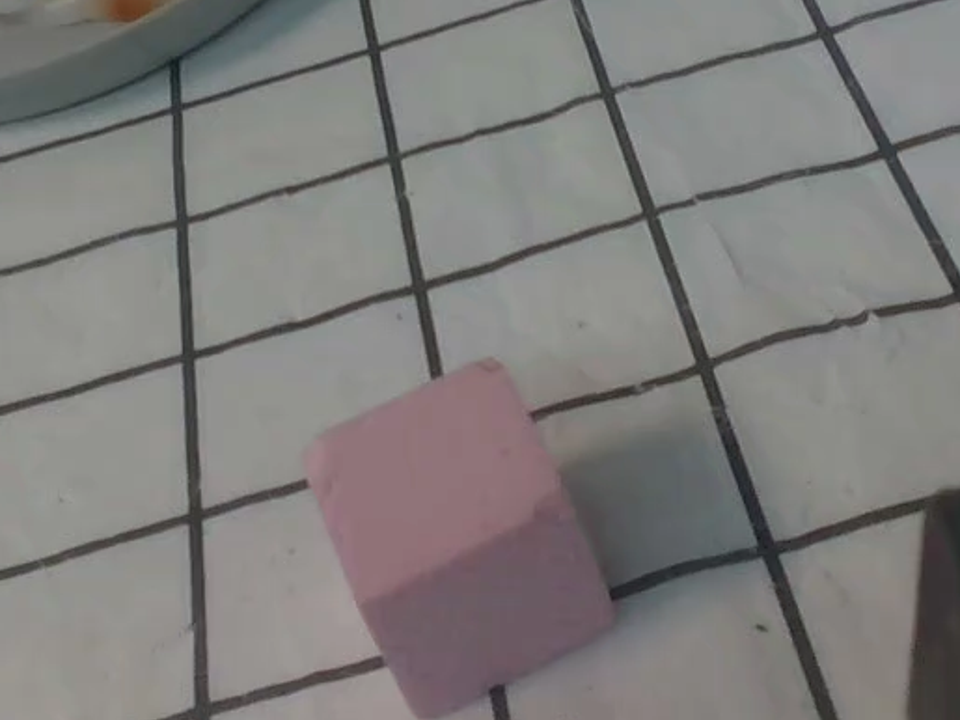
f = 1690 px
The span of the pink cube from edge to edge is 3.5cm.
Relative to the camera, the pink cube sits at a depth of 24.5cm.
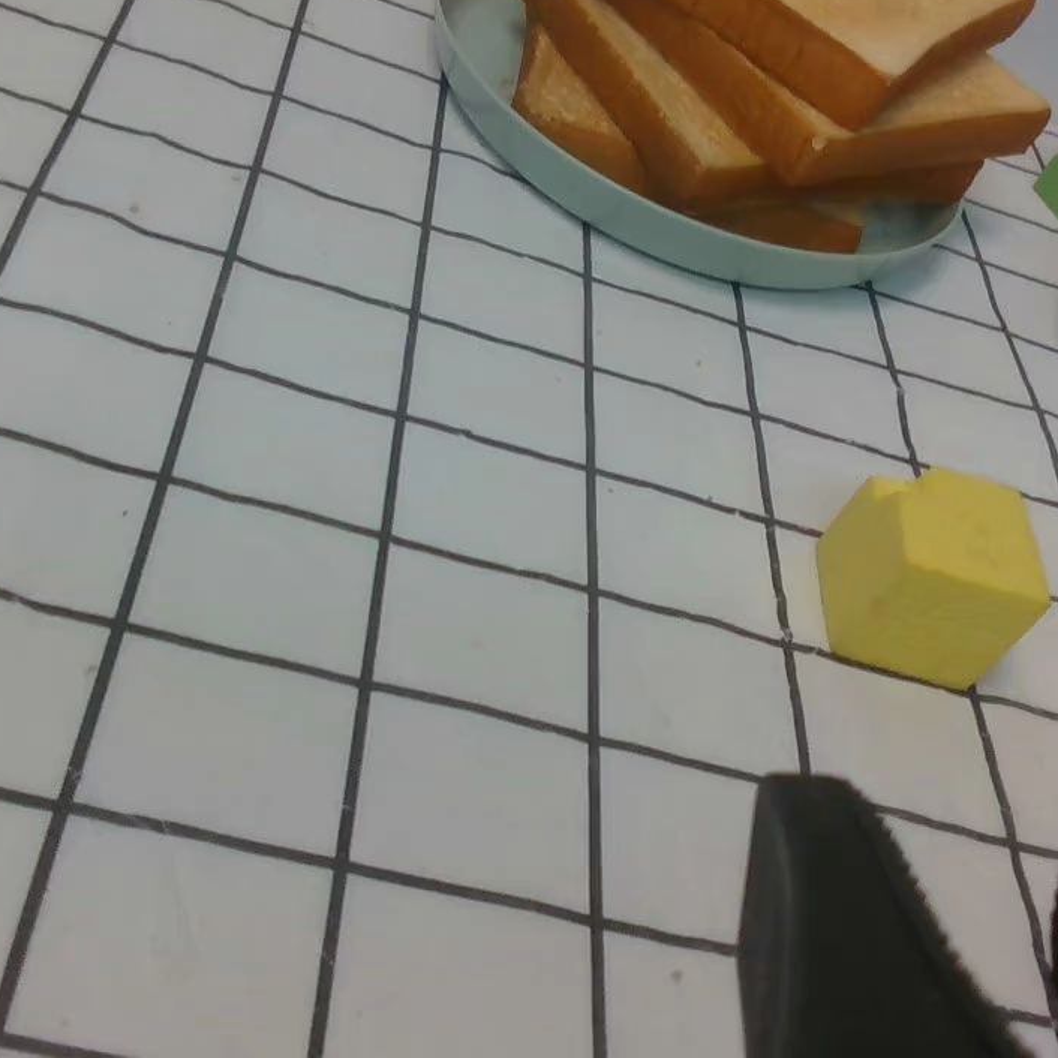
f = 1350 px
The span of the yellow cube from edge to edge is 5.3cm.
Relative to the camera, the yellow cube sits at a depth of 28.8cm.
